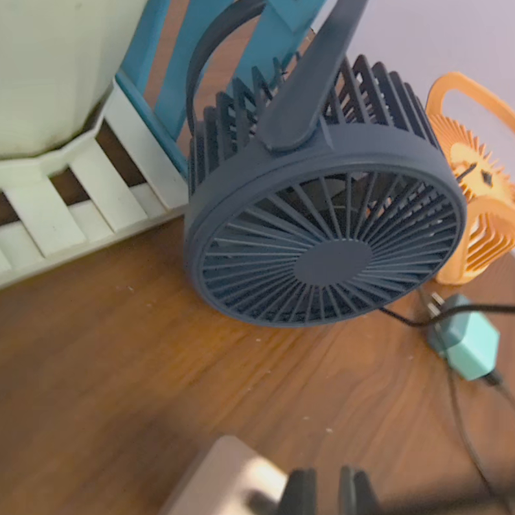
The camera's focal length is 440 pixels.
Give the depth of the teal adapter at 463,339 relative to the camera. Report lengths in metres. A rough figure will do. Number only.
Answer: 0.28
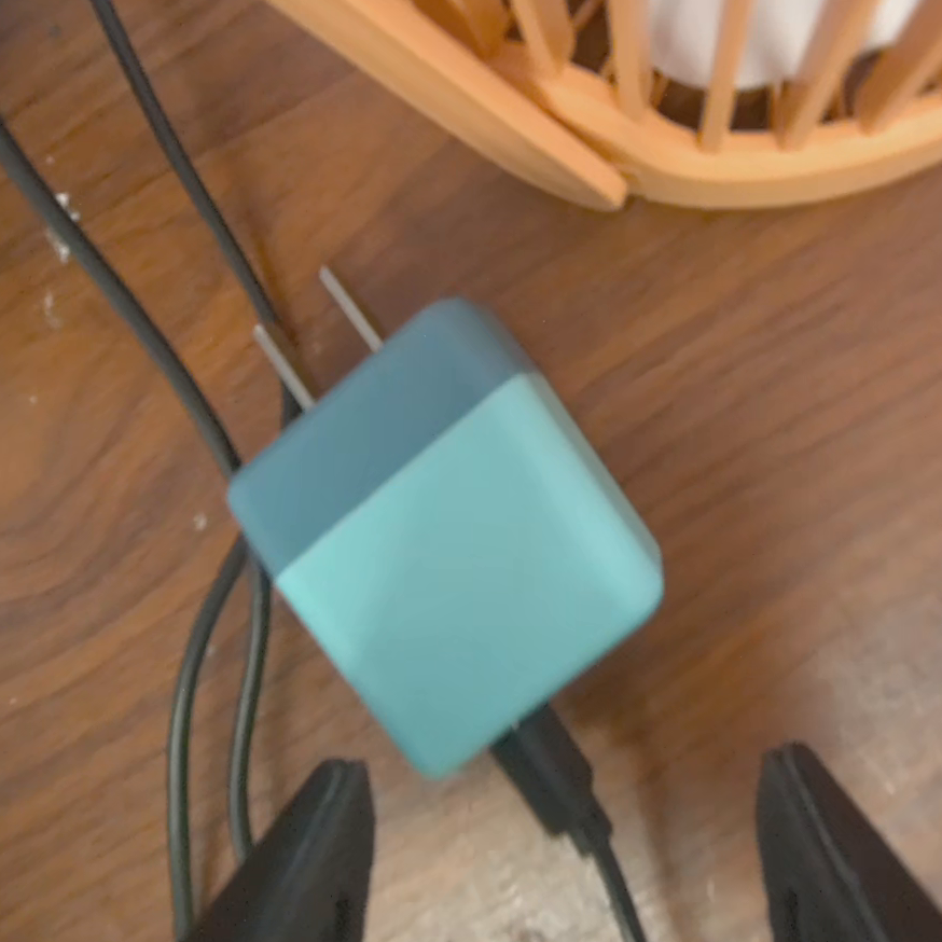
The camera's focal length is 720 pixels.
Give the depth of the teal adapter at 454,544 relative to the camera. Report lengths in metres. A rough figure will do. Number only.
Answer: 0.08
